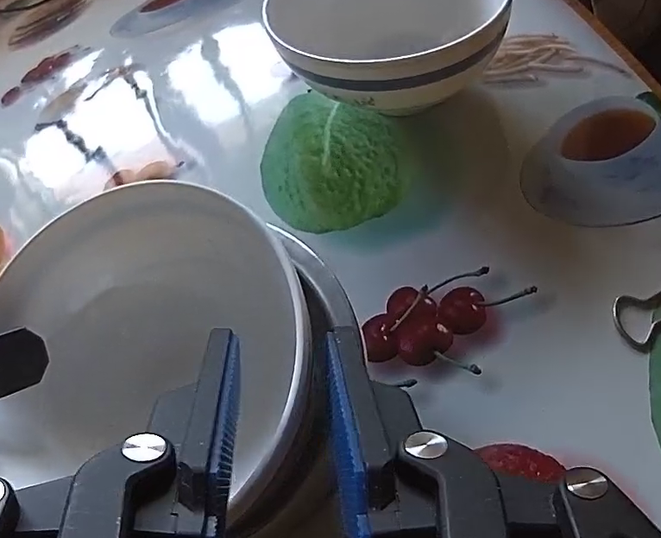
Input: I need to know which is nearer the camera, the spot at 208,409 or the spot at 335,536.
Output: the spot at 208,409
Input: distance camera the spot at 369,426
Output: 3.3 inches
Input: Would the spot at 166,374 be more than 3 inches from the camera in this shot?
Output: yes
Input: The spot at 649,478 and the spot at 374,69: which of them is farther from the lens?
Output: the spot at 374,69
